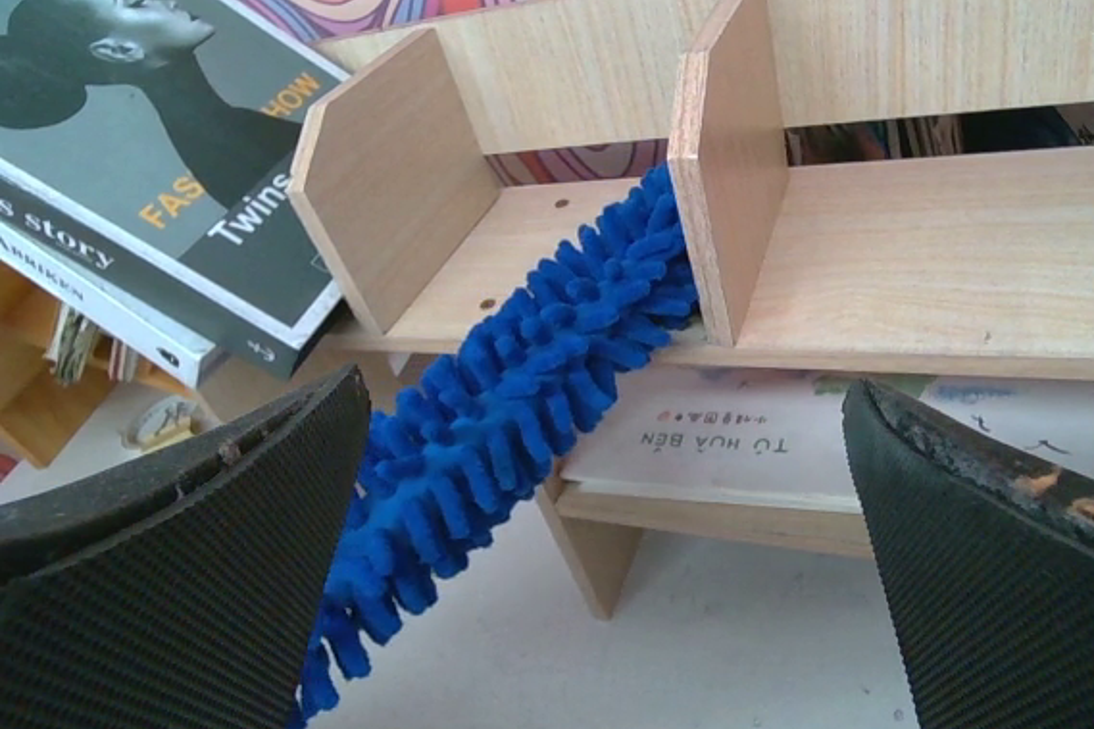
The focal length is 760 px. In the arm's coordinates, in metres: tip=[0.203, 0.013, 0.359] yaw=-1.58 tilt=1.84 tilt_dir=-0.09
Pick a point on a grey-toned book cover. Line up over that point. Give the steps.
Grey-toned book cover: at (156, 100)
Where the gripper would land: below the picture
Error right in the picture ≈ -0.233 m
Error up in the picture ≈ 0.258 m
Picture right, in the arm's axes = (cos(yaw), sin(yaw)) = (cos(-1.58), sin(-1.58)) = (-0.009, -1.000)
Picture up, in the arm's axes = (-sin(yaw), cos(yaw)) = (1.000, -0.009)
Move = error right × picture right + error up × picture up = -0.233 × (-0.009, -1.000) + 0.258 × (1.000, -0.009) = (0.260, 0.231) m
New position = tip + move = (0.203, 0.013) + (0.260, 0.231) = (0.463, 0.244) m
Distance to move = √(0.260² + 0.231²) = 0.348 m
Lined up already (within 0.02 m)? 0.348 ≥ 0.02, so no
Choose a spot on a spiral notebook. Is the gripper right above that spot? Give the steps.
Spiral notebook: at (689, 435)
Where the gripper would land: below the picture
Error right in the picture ≈ -0.013 m
Error up in the picture ≈ 0.200 m
Picture right, in the arm's axes = (cos(yaw), sin(yaw)) = (cos(-1.58), sin(-1.58)) = (-0.009, -1.000)
Picture up, in the arm's axes = (-sin(yaw), cos(yaw)) = (1.000, -0.009)
Move = error right × picture right + error up × picture up = -0.013 × (-0.009, -1.000) + 0.200 × (1.000, -0.009) = (0.200, 0.011) m
New position = tip + move = (0.203, 0.013) + (0.200, 0.011) = (0.403, 0.024) m
Distance to move = √(0.200² + 0.011²) = 0.200 m
Lined up (within 0.02 m)? 0.200 ≥ 0.02, so no
